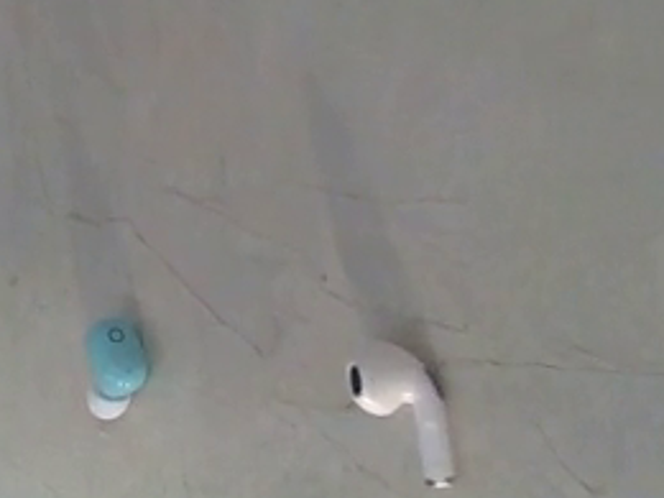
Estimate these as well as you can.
Input: How far is it from the table at (609, 159) over to the white earbud at (397, 379)?
[A] 2.8cm
[B] 5.9cm
[C] 12.3cm
Output: [B] 5.9cm
Input: dist the loose teal earbud at (116, 369) to the spot at pixel (236, 302)?
[A] 3.9cm
[B] 7.0cm
Output: [A] 3.9cm
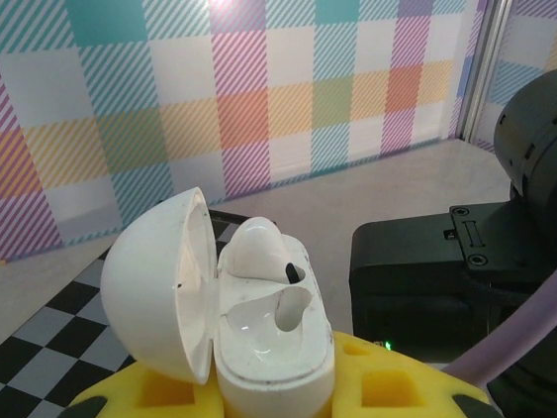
Input: How far is it from the spot at pixel (258, 52) over to the white charging case at (261, 345)?
[A] 58.9cm
[B] 30.4cm
Output: [A] 58.9cm
Input: dist the spot at pixel (226, 300) to the spot at pixel (417, 206)?
[A] 21.3cm
[B] 30.2cm
[C] 42.8cm
[D] 60.8cm
Output: [D] 60.8cm
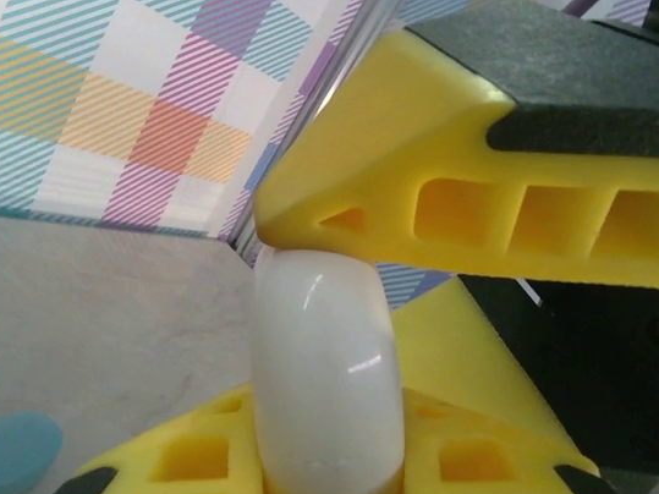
Input: How far is it from the spot at pixel (495, 12) over to the teal case at (0, 460)?
[A] 15.6cm
[B] 62.0cm
[C] 123.8cm
[D] 31.1cm
Output: [D] 31.1cm
Input: dist the spot at pixel (267, 339) to the spot at pixel (161, 111)?
[A] 33.2cm
[B] 59.2cm
Output: [B] 59.2cm
